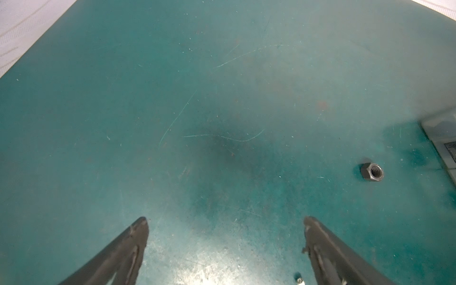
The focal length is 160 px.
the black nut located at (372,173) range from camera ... 8 inches
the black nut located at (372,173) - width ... 1 inch
